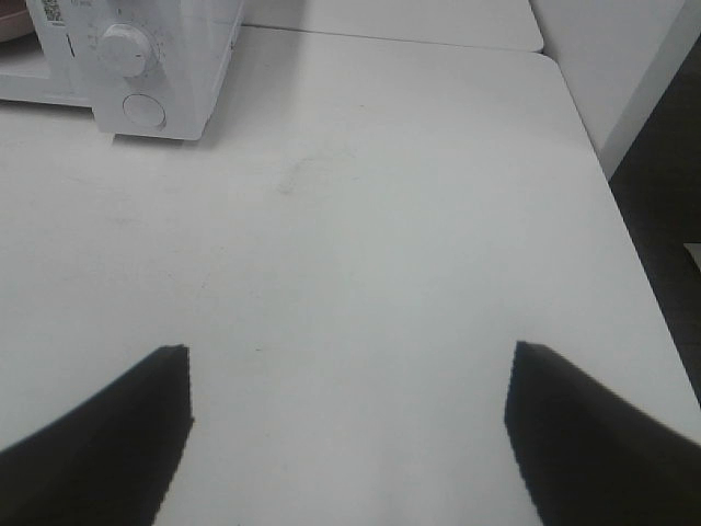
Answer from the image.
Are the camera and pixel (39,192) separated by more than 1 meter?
No
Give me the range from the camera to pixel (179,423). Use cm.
11.1
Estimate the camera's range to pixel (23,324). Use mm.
393
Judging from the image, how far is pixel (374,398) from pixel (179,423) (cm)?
28.1
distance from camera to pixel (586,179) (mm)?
547
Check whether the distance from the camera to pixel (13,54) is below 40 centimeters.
No
